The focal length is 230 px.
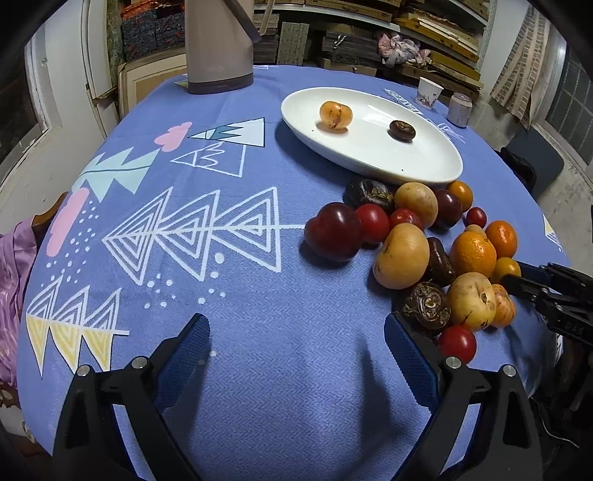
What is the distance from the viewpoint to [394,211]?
170mm

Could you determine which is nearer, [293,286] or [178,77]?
[293,286]

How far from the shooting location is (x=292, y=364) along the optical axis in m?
0.124

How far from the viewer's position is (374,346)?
0.133 meters

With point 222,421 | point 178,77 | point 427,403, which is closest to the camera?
point 427,403

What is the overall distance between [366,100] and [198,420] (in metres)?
0.465

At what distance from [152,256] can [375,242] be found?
176mm

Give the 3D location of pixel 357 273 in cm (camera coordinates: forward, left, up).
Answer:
(16.3, -4.4, -1.6)

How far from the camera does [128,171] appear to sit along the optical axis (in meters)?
0.210

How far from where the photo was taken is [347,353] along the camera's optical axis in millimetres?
130

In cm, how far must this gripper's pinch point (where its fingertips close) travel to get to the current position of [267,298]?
2.6

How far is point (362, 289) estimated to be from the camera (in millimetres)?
156

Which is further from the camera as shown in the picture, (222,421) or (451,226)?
(451,226)

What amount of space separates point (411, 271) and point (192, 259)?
0.498 feet

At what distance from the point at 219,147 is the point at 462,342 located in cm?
30.1

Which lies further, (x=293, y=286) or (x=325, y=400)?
(x=293, y=286)

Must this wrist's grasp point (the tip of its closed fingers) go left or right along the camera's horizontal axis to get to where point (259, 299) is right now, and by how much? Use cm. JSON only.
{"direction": "left", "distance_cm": 2.4}

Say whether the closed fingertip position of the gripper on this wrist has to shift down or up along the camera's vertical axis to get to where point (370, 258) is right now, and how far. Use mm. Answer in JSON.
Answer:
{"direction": "up", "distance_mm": 30}

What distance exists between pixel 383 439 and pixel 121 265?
0.744 feet

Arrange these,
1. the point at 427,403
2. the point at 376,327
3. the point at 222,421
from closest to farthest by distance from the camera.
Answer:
the point at 427,403
the point at 222,421
the point at 376,327

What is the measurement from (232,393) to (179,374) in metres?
0.048

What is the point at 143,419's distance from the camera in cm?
3.9

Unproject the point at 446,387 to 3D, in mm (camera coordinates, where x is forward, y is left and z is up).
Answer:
(57, -52, -48)

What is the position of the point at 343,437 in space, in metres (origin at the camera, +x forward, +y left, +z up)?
(0.098, -0.027, -0.108)

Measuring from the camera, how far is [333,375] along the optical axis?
12.1 cm

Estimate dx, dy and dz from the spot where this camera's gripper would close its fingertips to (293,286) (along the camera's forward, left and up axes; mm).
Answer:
(23, 2, 11)

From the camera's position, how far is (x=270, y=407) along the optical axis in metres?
0.107
